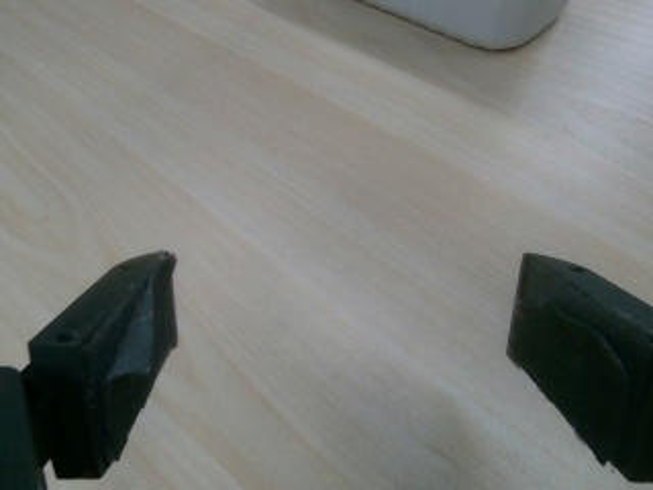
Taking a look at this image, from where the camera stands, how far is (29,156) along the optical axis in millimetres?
200

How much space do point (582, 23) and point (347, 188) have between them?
0.163 m

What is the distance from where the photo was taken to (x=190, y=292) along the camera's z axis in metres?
0.157

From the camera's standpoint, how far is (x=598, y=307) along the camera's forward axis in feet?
0.248

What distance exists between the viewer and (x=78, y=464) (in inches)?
2.55

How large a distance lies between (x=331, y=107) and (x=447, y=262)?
9.4 cm

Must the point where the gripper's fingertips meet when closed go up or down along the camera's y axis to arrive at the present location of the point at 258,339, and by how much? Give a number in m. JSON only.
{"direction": "down", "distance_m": 0.025}

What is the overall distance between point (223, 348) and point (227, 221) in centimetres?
5.2

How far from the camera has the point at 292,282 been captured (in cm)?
15.8

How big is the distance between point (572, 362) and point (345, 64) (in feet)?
0.611

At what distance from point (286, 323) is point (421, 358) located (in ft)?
0.148

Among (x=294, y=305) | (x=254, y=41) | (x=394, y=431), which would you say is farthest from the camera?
(x=254, y=41)

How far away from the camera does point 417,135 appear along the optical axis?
0.196 m

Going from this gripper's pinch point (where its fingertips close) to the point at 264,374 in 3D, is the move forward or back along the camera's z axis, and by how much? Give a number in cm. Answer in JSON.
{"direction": "forward", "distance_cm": 2.8}

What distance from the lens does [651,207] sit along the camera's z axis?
0.171 meters

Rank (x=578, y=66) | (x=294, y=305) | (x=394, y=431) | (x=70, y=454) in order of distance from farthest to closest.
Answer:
(x=578, y=66) → (x=294, y=305) → (x=394, y=431) → (x=70, y=454)

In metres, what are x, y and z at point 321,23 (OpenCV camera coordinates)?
(-0.003, -0.123, 0.245)

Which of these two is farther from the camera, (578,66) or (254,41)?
(254,41)

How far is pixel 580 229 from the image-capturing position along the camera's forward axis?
0.166 metres

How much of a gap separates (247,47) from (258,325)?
0.526 feet

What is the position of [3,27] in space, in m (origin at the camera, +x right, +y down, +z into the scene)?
(-0.200, -0.134, 0.261)

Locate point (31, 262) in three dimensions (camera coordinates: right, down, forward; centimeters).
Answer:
(-11.6, 0.7, 16.7)

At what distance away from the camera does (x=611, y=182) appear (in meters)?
0.178

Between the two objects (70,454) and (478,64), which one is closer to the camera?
(70,454)

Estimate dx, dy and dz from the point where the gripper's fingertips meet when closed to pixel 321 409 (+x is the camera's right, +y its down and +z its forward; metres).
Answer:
(-0.004, 0.043, 0.022)

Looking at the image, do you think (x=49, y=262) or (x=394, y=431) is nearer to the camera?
(x=394, y=431)

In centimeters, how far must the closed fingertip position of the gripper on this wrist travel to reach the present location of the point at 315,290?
4.5
